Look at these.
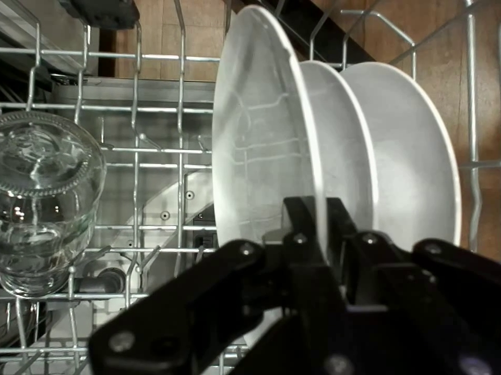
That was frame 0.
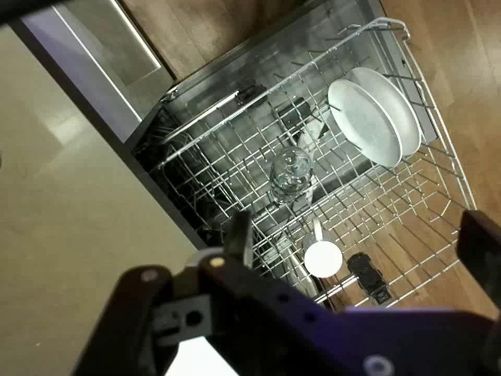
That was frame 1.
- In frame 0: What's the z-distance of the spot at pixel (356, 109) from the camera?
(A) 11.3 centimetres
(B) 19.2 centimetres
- B
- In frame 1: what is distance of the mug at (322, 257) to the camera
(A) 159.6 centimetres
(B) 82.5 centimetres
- B
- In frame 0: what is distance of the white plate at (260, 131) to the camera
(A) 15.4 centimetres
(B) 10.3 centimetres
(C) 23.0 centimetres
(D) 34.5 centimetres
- C
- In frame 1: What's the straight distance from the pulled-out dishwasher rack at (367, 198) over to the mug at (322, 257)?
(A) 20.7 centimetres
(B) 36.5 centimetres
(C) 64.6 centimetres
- A
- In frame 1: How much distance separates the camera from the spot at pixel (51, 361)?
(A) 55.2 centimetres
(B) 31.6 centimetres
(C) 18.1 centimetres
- A
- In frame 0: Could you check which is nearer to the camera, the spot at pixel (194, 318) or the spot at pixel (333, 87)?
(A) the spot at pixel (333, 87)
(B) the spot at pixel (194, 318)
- B
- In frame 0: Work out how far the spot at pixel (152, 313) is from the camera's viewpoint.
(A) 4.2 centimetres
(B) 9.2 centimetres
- B
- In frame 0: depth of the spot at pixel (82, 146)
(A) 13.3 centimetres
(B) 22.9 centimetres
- B
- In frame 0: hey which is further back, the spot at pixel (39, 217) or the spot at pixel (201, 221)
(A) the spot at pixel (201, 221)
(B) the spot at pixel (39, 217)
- A
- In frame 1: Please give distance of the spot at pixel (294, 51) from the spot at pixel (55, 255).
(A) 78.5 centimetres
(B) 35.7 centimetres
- A
